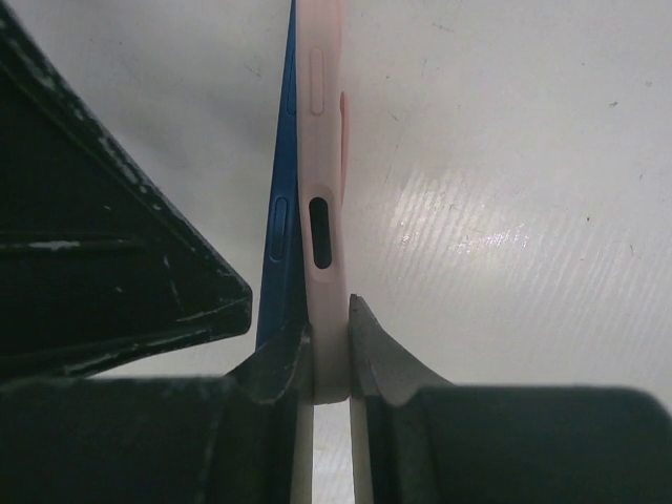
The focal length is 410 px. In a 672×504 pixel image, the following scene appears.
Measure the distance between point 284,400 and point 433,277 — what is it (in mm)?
149

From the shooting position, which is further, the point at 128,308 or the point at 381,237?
the point at 381,237

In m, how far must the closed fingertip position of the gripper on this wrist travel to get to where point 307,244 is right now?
0.05

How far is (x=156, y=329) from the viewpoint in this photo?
8.5 centimetres

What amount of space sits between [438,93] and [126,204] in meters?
0.15

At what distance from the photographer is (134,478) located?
29mm

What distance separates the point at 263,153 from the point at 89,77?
8.6 cm

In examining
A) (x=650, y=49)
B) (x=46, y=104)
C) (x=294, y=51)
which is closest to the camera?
(x=46, y=104)

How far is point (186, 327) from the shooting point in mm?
90

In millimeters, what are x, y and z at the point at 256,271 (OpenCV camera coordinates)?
(-39, 7, 200)

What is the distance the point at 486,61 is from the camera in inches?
7.11

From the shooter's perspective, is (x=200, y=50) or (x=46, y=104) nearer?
(x=46, y=104)

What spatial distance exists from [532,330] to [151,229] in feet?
0.61

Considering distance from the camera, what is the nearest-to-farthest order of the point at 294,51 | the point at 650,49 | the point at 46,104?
1. the point at 46,104
2. the point at 294,51
3. the point at 650,49

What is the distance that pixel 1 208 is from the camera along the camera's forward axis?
0.07m

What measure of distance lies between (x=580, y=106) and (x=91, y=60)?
0.22 metres

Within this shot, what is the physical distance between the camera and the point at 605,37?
0.18 m

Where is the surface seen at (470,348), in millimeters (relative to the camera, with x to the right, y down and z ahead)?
(67, 46, 206)

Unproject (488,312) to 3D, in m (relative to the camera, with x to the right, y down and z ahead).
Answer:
(0.075, 0.027, 0.202)

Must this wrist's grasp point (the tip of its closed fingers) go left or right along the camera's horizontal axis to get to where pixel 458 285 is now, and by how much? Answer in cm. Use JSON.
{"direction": "right", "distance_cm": 6.0}

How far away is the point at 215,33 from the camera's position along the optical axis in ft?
0.59

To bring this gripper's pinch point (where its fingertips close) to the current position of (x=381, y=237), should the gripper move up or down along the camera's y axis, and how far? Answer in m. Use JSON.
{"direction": "up", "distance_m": 0.027}

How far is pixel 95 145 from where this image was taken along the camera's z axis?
0.07 m

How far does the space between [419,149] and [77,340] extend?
0.16 m

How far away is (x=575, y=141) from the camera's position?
0.609 ft

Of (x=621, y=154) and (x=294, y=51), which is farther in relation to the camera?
(x=621, y=154)

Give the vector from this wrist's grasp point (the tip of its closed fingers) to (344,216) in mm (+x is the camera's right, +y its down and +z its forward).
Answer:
(5, -37, 46)
